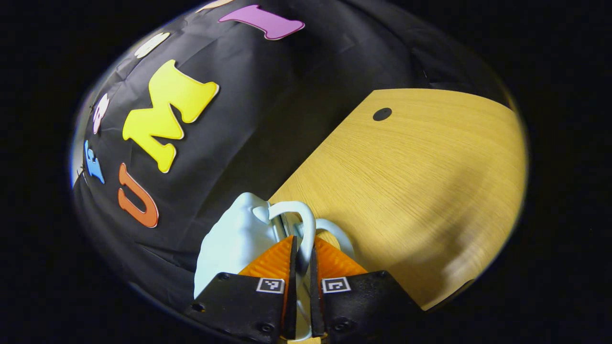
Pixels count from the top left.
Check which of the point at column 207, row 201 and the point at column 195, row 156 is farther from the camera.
The point at column 207, row 201.
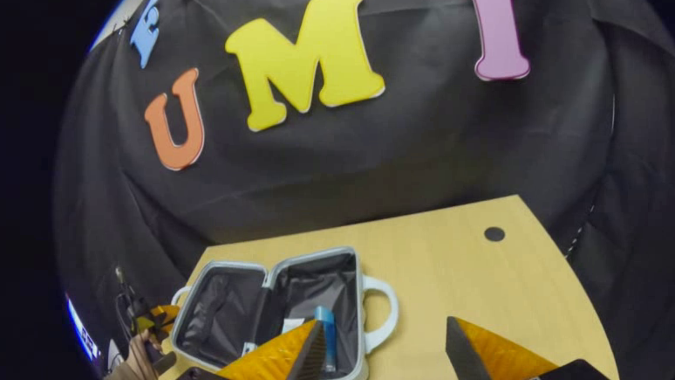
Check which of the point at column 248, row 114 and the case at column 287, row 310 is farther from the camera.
The point at column 248, row 114.
